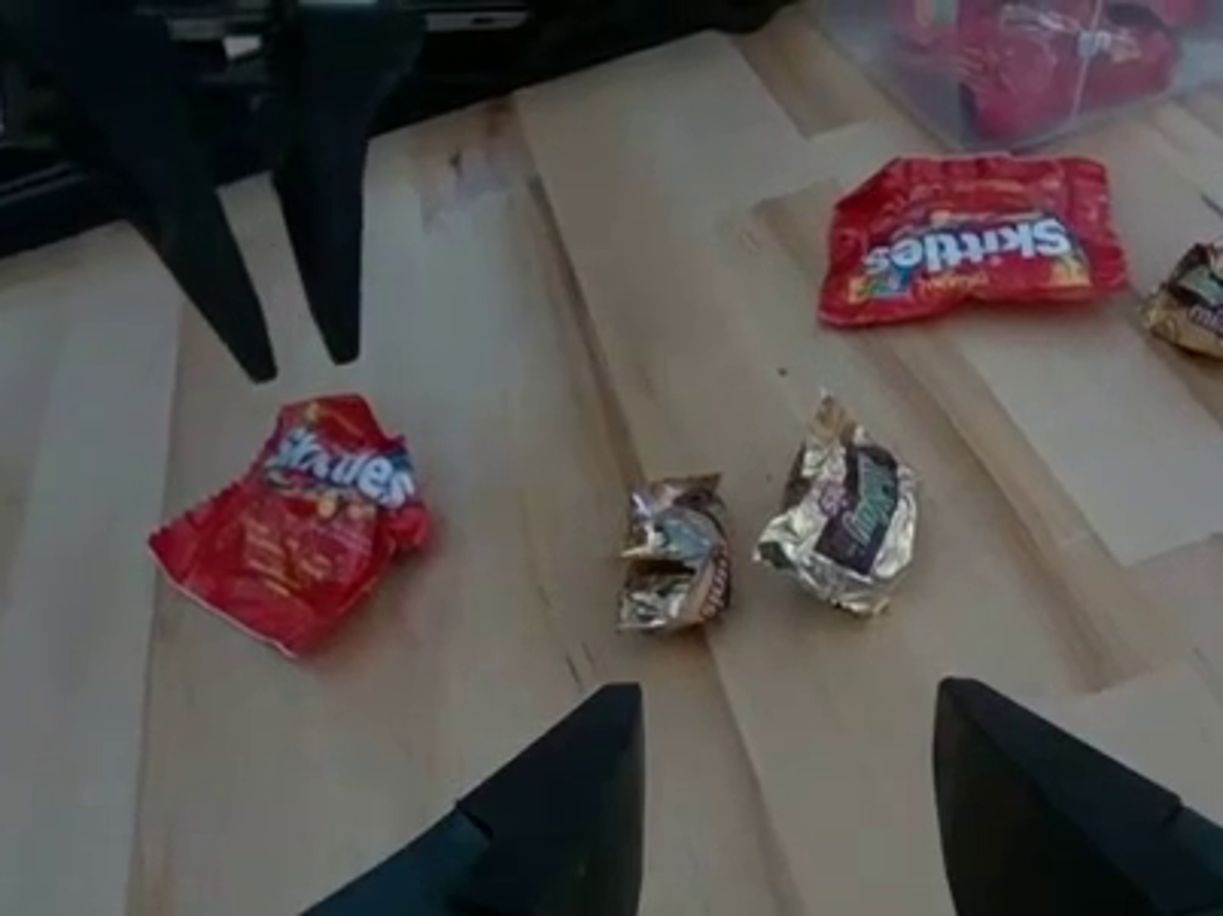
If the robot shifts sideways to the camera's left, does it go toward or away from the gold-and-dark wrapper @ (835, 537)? away from
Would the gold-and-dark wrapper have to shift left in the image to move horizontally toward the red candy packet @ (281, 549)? yes
